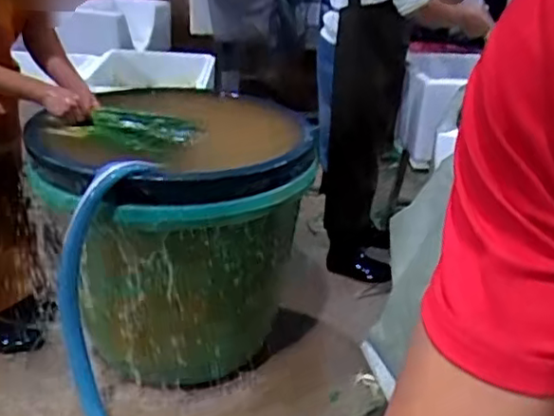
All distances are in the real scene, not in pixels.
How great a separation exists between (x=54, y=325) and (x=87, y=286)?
492 millimetres

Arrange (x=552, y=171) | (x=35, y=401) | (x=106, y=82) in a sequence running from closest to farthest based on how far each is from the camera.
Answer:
(x=552, y=171) < (x=35, y=401) < (x=106, y=82)

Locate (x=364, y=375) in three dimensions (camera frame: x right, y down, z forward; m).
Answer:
(0.258, 0.492, 1.894)

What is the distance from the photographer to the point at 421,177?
2819mm

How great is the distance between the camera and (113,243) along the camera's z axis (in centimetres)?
152.9

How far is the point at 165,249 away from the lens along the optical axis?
58.26 inches

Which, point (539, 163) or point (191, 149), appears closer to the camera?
point (539, 163)

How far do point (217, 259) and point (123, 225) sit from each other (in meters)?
0.233

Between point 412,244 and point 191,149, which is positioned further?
point 191,149

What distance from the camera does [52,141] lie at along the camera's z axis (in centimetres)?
163.8

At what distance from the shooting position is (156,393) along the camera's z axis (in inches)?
70.89

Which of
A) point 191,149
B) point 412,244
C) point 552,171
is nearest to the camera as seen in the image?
point 552,171

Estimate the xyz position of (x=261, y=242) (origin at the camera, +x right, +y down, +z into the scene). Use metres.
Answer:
(-0.039, 0.087, 1.618)

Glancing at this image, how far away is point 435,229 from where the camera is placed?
1458 millimetres

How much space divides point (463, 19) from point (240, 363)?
1.441m

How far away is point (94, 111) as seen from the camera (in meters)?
1.734

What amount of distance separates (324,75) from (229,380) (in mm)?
967

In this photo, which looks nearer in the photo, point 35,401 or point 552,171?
point 552,171

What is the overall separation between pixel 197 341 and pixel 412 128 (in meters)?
1.024

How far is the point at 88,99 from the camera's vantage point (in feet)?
5.832

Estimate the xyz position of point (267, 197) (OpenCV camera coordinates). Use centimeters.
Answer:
(-2.4, -2.6, 153.6)

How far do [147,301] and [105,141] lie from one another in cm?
42.1

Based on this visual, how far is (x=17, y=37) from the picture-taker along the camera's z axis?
2.295 metres
